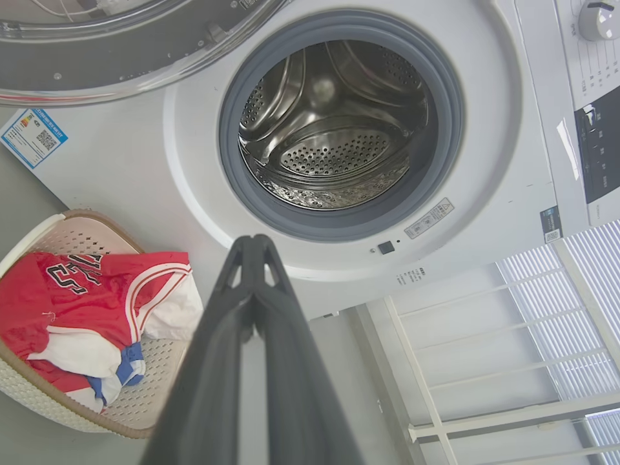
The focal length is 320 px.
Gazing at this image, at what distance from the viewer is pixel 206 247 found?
56.0cm

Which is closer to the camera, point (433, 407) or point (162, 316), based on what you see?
point (162, 316)

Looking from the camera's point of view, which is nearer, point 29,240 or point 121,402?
point 29,240

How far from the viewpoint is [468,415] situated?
5.699ft

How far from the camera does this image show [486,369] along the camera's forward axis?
1.74 m

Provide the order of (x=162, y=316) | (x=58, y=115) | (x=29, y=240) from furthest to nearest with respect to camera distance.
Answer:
(x=162, y=316) > (x=58, y=115) > (x=29, y=240)

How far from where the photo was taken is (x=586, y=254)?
1.61 m

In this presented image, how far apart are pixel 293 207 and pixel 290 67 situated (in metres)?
0.39

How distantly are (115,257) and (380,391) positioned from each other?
5.550 ft

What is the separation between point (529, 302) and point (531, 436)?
0.63 m

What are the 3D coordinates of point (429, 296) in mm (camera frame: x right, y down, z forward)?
(675, 364, 1924)

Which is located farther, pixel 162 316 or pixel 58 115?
pixel 162 316

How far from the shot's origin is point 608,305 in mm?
1555

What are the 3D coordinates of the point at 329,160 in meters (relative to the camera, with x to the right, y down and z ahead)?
(0.049, -0.192, 0.853)

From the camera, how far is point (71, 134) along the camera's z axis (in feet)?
1.44

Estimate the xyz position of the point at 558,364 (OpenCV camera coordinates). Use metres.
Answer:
(1.154, 0.617, 1.602)

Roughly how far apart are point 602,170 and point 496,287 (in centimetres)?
146.0

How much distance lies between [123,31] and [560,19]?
0.47 m

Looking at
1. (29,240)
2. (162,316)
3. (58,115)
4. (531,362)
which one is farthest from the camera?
(531,362)

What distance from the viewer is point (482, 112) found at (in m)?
0.44

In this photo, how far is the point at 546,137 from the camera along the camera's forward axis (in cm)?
44.9

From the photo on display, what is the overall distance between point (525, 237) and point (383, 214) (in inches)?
8.75

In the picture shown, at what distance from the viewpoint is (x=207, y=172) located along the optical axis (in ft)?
1.62
